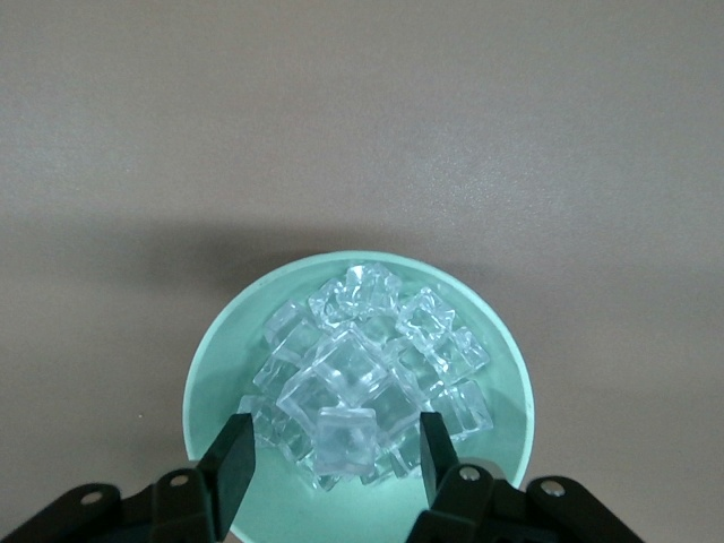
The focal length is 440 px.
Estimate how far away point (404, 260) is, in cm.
15.8
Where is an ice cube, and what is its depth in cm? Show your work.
Position in the image: (425, 317)
Edges: (408, 338), (442, 301)
Size in pixels = sqrt((442 - 408)^2 + (338 - 301)^2) = 50 px
Actual size: about 2.2 cm
Distance from the camera = focal length * actual size / size in pixels = 440 * 2.2 / 50 = 19.4 cm
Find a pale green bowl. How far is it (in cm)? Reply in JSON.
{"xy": [283, 509], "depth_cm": 19.2}
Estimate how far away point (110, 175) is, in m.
0.21
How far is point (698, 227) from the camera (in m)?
0.21
